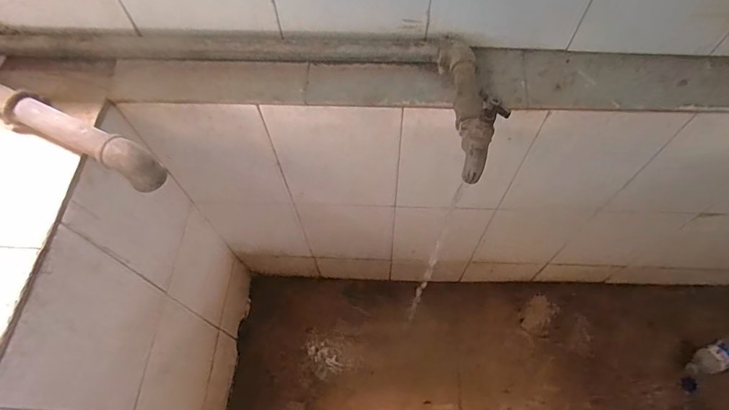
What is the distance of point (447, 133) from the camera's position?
24.90 inches

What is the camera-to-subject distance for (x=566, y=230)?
0.933 m

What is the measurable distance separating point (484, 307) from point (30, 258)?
1.007m

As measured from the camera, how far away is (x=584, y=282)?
1161mm

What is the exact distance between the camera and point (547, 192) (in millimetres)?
791

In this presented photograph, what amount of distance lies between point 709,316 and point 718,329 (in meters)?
0.037

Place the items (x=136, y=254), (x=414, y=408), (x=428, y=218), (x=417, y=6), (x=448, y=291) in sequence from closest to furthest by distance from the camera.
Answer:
(x=417, y=6) → (x=136, y=254) → (x=428, y=218) → (x=414, y=408) → (x=448, y=291)

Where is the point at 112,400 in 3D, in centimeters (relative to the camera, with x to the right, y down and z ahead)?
(-36.1, 28.1, 65.1)

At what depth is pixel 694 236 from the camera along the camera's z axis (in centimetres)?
90.9

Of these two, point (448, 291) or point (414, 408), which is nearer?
point (414, 408)

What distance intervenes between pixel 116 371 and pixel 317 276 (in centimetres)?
61.1

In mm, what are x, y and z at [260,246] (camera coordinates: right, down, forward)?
(-238, 95, 1028)

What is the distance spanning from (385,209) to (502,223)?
246 millimetres

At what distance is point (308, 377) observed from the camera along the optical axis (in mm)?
1180

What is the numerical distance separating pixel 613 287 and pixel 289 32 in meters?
1.036

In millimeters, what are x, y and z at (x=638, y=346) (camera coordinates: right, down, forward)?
(704, 362, 1120)

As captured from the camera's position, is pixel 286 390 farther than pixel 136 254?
Yes

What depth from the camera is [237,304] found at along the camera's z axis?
1144 mm

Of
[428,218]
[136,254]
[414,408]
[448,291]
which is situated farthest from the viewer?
[448,291]

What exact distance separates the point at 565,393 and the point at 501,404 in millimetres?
158

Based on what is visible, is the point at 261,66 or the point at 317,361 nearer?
the point at 261,66

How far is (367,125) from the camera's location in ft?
2.092

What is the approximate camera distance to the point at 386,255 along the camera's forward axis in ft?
3.568
